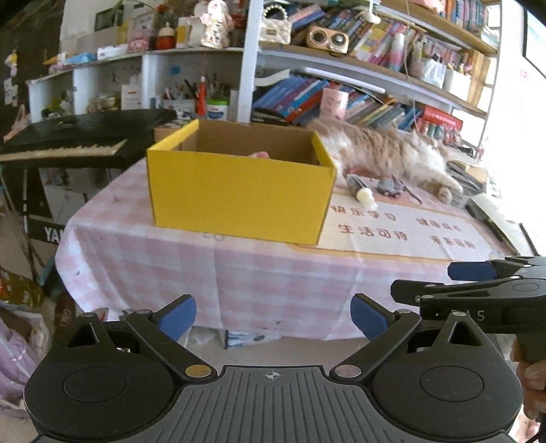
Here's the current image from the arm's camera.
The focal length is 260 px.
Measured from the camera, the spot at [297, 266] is thirty-three centimetres away.
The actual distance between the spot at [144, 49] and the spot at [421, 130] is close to one hundred ten centimetres.
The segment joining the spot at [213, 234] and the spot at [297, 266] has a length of twelve centimetres.
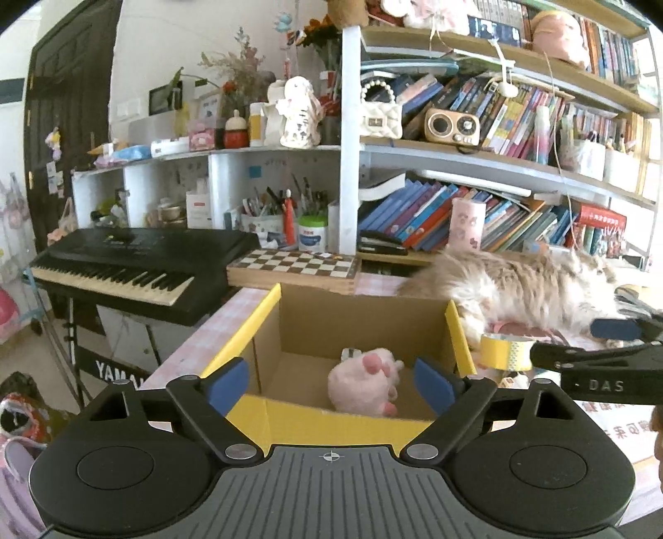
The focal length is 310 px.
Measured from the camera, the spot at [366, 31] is fifty-four centimetres away.
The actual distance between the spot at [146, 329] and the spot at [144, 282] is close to fifty-seven centimetres.
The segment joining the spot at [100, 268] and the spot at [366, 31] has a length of ninety-three centimetres.
